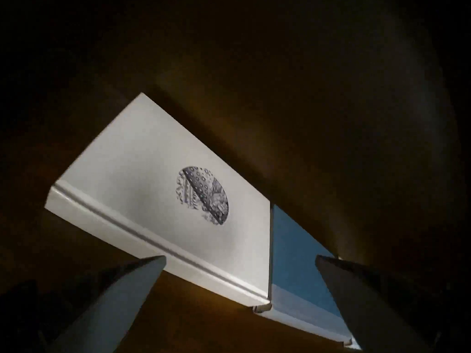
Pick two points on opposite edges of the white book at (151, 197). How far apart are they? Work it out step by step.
True size ≈ 23.4 cm
Opposite edges: (88, 145), (268, 295)
Size in the image = √((268 − 88)² + (295 − 145)²) = 234 px
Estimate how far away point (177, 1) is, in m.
0.181
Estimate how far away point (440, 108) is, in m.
0.229
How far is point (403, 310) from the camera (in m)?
0.058
